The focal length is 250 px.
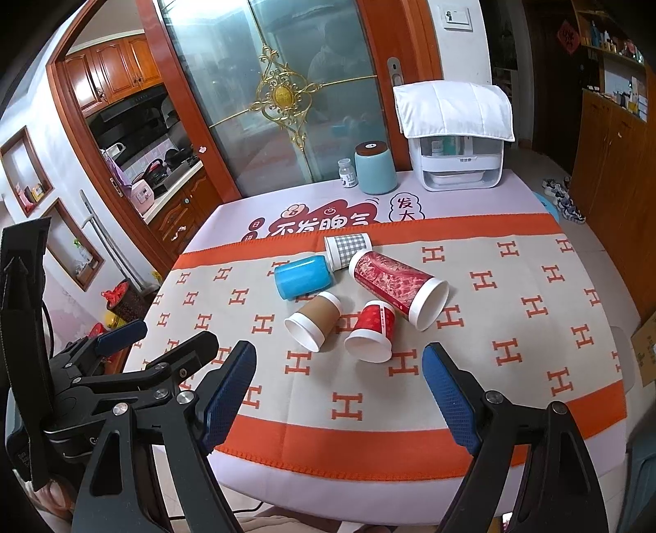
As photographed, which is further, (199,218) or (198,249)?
(199,218)

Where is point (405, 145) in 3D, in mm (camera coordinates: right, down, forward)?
(218, -444, 716)

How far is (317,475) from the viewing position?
288 mm

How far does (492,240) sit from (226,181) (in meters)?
0.949

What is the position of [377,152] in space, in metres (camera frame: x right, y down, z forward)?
(0.104, -0.348, 0.613)

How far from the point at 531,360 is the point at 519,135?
3498 mm

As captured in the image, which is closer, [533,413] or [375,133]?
[533,413]

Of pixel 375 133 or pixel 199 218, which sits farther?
pixel 199 218

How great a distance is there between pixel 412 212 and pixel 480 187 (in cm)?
24.9

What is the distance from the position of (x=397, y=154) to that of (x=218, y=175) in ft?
2.254

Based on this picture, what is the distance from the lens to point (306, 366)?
1.360ft

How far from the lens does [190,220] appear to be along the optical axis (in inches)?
65.17

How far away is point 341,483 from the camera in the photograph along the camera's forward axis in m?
0.274

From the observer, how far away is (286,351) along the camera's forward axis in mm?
442

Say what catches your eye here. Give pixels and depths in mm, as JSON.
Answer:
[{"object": "brown paper cup", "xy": [314, 322], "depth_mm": 396}, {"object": "small red cup", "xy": [371, 334], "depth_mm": 349}, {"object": "tall red patterned cup", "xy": [400, 283], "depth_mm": 385}, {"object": "blue cup", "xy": [302, 276], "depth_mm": 483}, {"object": "grey checked cup", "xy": [349, 247], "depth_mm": 498}]

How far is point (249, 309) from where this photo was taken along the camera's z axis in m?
0.531

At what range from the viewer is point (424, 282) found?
36.4 centimetres

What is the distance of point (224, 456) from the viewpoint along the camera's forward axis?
0.325 metres
